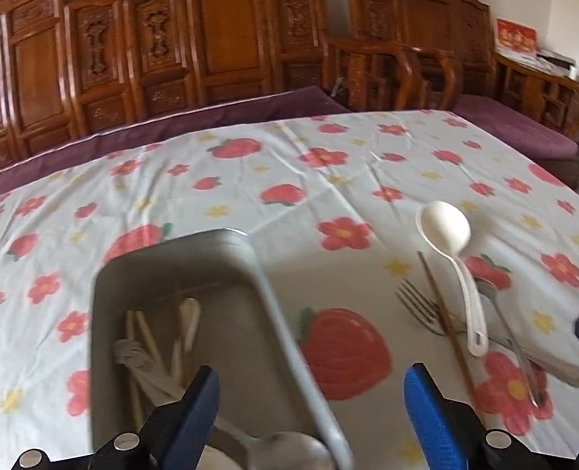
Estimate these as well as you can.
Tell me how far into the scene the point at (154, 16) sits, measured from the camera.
981mm or so.
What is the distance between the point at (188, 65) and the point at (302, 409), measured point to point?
About 1172mm apart.
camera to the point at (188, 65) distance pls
I'd say 1077mm.
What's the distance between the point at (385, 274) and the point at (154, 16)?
About 1186mm.
